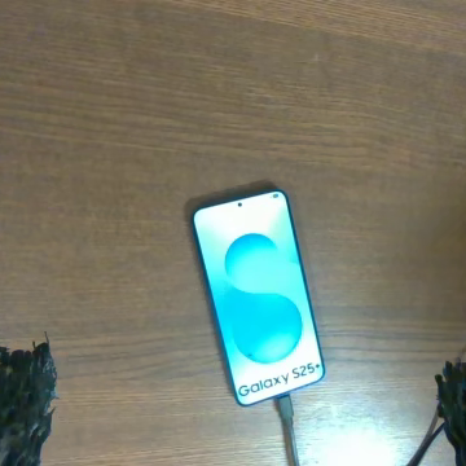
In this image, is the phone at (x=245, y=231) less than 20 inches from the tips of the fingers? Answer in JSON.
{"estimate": true}

